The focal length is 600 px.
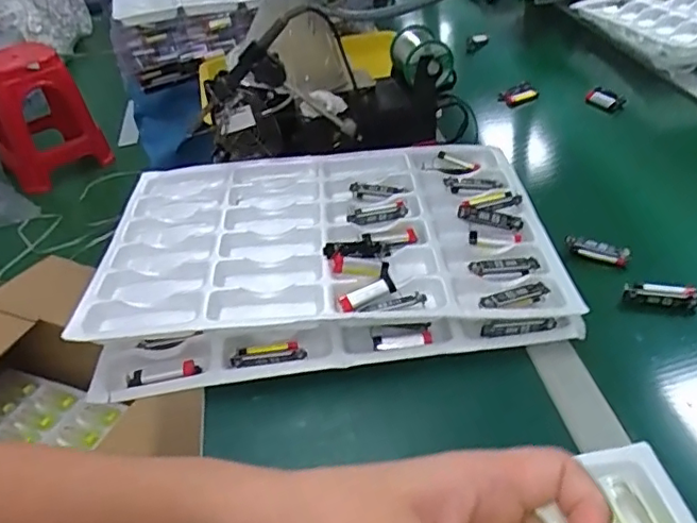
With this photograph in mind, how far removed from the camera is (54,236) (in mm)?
2349

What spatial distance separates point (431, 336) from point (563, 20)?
104.2cm

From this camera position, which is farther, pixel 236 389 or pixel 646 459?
pixel 236 389

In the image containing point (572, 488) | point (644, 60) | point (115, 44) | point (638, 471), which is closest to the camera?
point (572, 488)

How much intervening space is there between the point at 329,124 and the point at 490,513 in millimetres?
643

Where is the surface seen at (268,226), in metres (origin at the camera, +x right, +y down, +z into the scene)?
(-0.090, -0.039, 0.675)

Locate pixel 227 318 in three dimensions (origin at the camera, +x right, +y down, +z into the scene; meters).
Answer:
(-0.113, 0.053, 0.562)

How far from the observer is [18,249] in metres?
2.338

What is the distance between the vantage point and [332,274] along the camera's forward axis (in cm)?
58.0

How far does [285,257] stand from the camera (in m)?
0.621

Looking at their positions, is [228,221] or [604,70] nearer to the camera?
[228,221]

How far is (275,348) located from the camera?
21.93 inches

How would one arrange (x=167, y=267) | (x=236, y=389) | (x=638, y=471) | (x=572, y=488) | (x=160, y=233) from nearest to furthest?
(x=572, y=488) → (x=638, y=471) → (x=236, y=389) → (x=167, y=267) → (x=160, y=233)

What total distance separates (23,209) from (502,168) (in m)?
2.476

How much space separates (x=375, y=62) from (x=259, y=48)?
17.16 inches

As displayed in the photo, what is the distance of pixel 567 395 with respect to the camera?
52.8 cm

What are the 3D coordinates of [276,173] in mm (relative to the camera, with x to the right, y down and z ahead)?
(-92, -112, 768)

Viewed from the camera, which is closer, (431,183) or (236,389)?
(236,389)

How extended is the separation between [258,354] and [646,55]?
89.2 cm

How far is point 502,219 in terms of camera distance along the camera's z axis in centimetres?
65.6

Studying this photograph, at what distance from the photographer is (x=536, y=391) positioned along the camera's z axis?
54.3 centimetres

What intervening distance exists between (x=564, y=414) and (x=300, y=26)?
0.547m

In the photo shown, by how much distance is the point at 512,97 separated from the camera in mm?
1013
